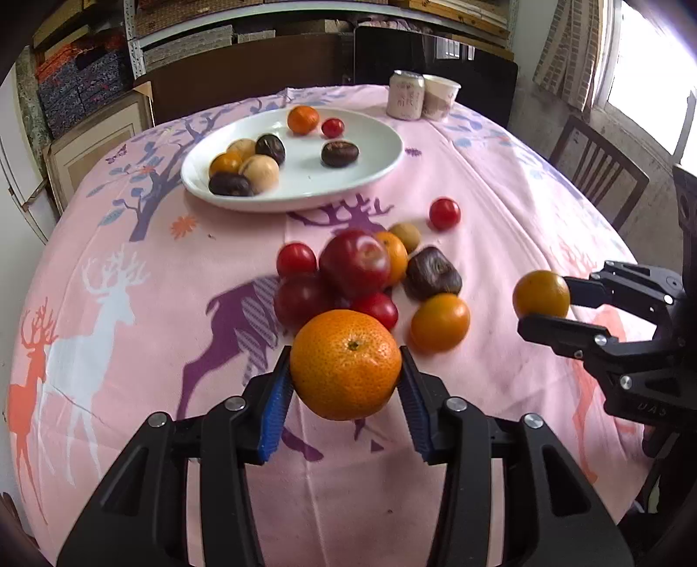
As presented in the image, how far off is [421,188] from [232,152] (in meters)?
0.212

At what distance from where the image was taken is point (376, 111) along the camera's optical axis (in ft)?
1.385

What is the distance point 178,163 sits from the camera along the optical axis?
30.2cm

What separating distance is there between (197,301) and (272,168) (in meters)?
0.140

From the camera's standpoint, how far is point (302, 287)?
6.03 inches

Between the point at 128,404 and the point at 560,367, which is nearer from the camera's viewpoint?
the point at 128,404

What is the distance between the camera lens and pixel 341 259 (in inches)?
5.54

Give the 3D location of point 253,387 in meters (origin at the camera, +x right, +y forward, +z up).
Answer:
(-0.032, 0.086, -0.035)

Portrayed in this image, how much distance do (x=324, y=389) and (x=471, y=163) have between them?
36.8 cm

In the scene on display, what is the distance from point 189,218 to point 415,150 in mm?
299

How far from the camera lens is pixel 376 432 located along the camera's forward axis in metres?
0.137

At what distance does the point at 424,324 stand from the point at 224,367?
0.422 ft

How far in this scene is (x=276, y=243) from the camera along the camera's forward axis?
21.5 centimetres

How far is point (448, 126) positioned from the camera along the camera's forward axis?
400mm

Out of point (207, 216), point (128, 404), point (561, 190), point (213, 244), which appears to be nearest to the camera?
point (128, 404)

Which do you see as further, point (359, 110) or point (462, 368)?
point (359, 110)

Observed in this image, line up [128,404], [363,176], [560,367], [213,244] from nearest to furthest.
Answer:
1. [128,404]
2. [560,367]
3. [213,244]
4. [363,176]

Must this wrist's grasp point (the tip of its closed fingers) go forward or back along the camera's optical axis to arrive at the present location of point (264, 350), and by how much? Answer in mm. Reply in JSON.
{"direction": "forward", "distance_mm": 35}

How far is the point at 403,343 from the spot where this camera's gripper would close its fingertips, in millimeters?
56

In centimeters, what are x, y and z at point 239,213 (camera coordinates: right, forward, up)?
(-10.1, 23.5, 7.0)

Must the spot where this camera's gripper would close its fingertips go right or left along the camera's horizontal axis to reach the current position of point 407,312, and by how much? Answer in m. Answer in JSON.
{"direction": "right", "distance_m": 0.045}

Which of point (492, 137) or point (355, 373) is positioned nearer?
point (355, 373)

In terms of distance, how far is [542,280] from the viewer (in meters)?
0.118

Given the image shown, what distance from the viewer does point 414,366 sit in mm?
98

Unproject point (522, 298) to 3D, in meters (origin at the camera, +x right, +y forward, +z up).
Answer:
(0.098, 0.124, -0.006)

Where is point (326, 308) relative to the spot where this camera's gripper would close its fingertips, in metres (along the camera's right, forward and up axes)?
(-0.010, 0.023, 0.023)

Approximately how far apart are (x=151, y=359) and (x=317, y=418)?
4.99 inches
